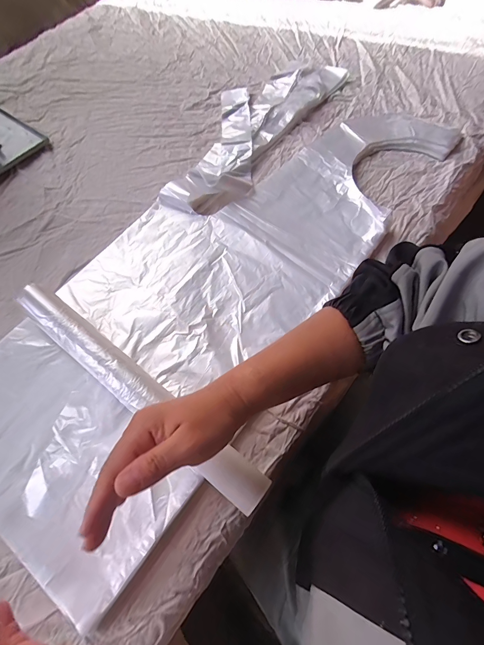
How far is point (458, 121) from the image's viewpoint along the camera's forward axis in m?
0.556

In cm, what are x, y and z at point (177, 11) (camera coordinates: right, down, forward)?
(-15.2, -73.6, 77.8)

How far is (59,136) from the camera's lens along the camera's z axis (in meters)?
0.605

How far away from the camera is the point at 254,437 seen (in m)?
0.374

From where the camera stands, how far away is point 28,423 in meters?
0.380

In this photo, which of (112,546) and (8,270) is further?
(8,270)

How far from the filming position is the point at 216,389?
0.841ft

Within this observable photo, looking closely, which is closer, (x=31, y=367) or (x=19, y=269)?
(x=31, y=367)

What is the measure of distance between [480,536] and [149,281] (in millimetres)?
418

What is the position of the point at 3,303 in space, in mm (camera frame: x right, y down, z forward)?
(-334, -26, 461)

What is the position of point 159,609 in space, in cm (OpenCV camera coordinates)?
(-7.9, 27.6, 31.5)

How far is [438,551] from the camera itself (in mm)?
194

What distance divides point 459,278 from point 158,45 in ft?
2.678

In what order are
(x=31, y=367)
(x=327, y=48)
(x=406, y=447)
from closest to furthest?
(x=406, y=447), (x=31, y=367), (x=327, y=48)

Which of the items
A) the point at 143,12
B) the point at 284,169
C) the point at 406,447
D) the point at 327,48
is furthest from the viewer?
the point at 143,12

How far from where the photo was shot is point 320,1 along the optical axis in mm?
761

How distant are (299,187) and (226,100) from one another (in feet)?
0.858

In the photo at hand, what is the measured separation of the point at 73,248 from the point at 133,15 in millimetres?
671

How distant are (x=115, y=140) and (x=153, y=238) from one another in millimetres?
257

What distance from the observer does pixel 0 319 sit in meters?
0.451

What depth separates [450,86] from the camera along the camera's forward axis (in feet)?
1.985

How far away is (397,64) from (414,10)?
27.9 cm

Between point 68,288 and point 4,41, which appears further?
point 4,41
